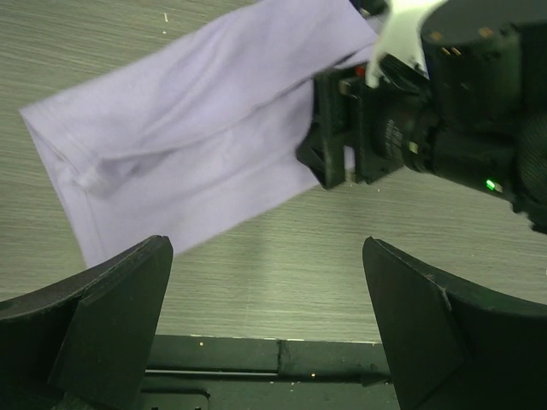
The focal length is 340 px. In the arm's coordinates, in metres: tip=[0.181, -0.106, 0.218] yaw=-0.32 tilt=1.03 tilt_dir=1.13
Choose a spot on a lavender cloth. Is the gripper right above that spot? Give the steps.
Lavender cloth: pixel (173, 145)
Spot straight below the gripper: (228, 252)
Gap right in the picture ≈ -0.059 m
Gap up in the picture ≈ 0.110 m
Picture right, in the arm's axes = (cos(yaw), sin(yaw)) = (cos(-0.32), sin(-0.32)) = (0.949, -0.315)
Picture up, in the arm's axes = (-sin(yaw), cos(yaw)) = (0.315, 0.949)
Move = gap right * picture right + gap up * picture up = -0.059 * (0.949, -0.315) + 0.110 * (0.315, 0.949) = (-0.021, 0.123) m
New position = tip + move = (0.181, -0.106) + (-0.021, 0.123) = (0.160, 0.017) m
Distance to move = sqrt((-0.021)^2 + 0.123^2) = 0.125 m
Lined up (within 0.02 m)? 0.125 >= 0.02, so no
